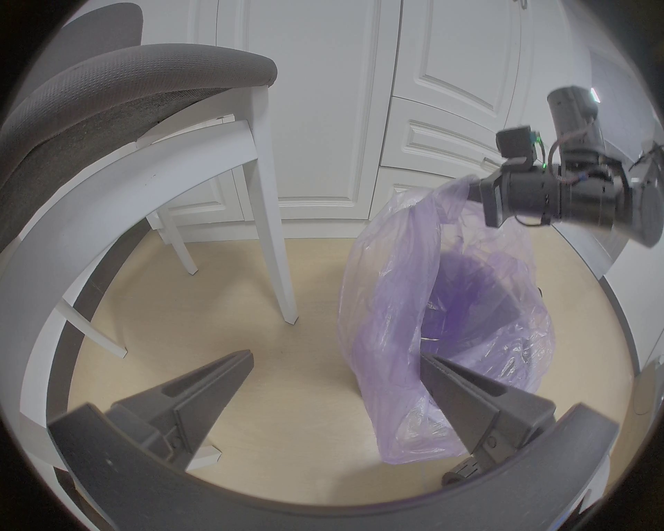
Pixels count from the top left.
Q1. the camera and point (x=323, y=296) less than 7.5 in apart?
A1. No

Q2. What distance is point (x=321, y=213) from the camera at in inches?
A2. Approx. 21.4 in

Q3. What's the distance to point (x=254, y=416) from the camera position in inches?
A3. Approx. 10.1 in

Q4. Which is closer: point (x=276, y=372), point (x=276, y=153)?
A4. Point (x=276, y=372)

Q5. So how far away from us is point (x=306, y=389) in this picture in inches?
A5. Approx. 11.9 in

